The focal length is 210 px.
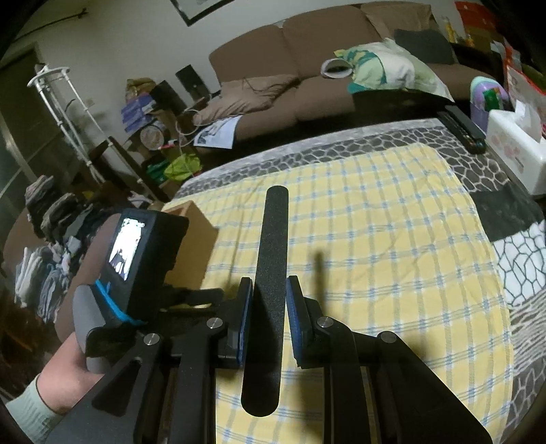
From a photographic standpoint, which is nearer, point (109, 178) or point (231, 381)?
point (231, 381)

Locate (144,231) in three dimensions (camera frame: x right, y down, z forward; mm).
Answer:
(-80, 3, 120)

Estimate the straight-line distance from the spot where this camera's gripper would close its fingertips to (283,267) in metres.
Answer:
0.014

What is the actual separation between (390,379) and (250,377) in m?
0.067

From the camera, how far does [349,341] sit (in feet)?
0.214

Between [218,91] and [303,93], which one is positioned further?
[218,91]

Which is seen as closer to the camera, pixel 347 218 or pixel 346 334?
pixel 346 334

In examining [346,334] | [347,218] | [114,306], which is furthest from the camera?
[347,218]

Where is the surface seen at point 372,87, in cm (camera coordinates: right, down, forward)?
(40.5, -54.0, 61.5)

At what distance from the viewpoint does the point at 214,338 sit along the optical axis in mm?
72

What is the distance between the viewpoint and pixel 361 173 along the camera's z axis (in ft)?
1.105

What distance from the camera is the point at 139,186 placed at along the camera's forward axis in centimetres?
136.2

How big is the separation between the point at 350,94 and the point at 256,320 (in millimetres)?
923

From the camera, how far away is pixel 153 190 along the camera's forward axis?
130.7cm

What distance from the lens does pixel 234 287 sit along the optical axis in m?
0.295

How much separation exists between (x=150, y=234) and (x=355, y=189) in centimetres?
30.4

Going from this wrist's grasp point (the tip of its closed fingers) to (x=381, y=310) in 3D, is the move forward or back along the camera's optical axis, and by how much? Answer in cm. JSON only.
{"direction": "forward", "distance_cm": 6.0}

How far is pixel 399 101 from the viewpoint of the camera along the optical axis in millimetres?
650

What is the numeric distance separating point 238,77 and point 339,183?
138.5cm

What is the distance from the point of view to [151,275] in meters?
0.114

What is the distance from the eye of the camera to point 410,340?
15.3 centimetres

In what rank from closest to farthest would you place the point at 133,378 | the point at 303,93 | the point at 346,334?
the point at 133,378, the point at 346,334, the point at 303,93

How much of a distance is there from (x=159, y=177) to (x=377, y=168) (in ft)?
5.410

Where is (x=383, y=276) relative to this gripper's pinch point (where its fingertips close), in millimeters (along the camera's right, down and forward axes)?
(131, 21, 82)

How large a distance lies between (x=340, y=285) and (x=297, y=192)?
199 mm

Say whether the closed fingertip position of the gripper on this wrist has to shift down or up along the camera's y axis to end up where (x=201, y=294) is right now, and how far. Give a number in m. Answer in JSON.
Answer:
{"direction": "down", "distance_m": 0.041}

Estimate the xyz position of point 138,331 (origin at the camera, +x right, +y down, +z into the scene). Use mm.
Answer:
(-82, 66, 102)
